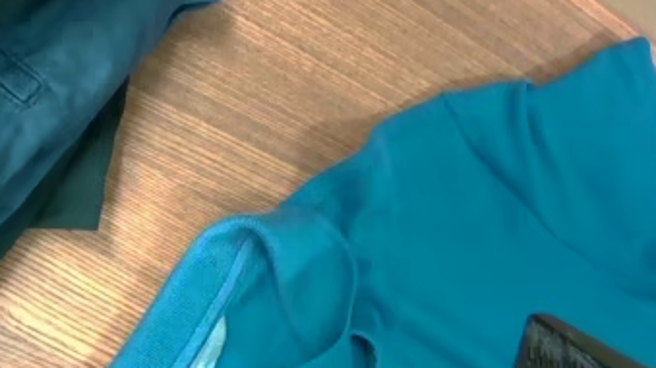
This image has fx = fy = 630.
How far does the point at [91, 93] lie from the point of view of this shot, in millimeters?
242mm.

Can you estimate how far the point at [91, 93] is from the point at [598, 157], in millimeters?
360mm.

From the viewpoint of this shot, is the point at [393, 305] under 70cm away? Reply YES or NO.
YES.

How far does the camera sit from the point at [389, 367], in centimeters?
36.6cm.

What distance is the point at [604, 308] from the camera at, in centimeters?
45.7cm.

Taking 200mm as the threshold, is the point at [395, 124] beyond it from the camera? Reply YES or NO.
YES.

